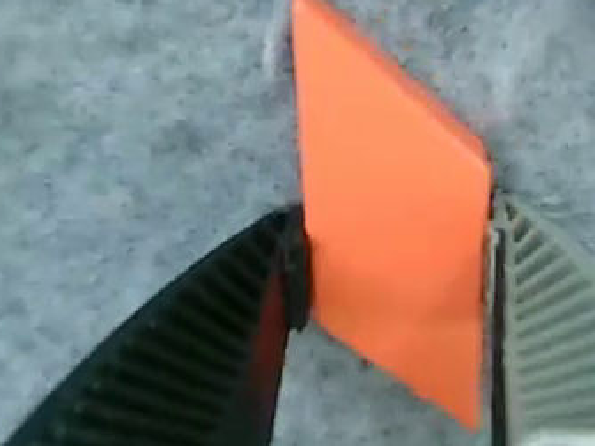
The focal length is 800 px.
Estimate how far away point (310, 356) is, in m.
0.14
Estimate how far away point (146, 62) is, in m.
0.12
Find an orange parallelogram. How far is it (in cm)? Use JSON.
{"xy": [395, 174], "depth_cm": 12.0}
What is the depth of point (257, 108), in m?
0.13
